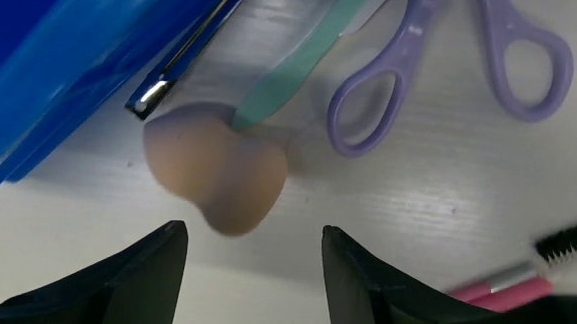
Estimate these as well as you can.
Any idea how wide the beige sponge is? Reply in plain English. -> It measures about 1.3 in.
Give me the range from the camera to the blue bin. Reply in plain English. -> The depth is 3.0 in.
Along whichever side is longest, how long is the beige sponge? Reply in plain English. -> 2.2 in, roughly.
